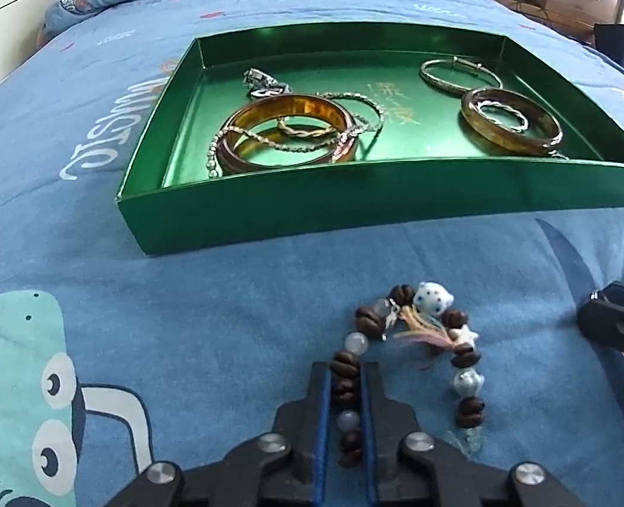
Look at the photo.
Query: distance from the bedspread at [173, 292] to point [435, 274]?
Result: The straight-line distance between the bedspread at [173, 292] and point [435, 274] is 108 mm.
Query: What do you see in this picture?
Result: I see a shiny green tray holding bangles and chain-like jewelry on a blue cloth with cartoon prints, with a brown-and-white beaded bracelet in front of it at my gripper's jaws.
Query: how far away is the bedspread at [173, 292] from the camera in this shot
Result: The camera is separated from the bedspread at [173, 292] by 144 mm.
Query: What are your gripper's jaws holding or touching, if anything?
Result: A beaded bracelet, between the jaws
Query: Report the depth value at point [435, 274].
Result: Seen from the camera, point [435, 274] lies at a depth of 141 mm.
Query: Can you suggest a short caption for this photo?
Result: A robot gripper reaches toward a beaded bracelet in front of a green tray of jewelry.
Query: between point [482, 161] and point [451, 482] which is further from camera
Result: Of point [482, 161] and point [451, 482], the one with the larger depth is point [482, 161].
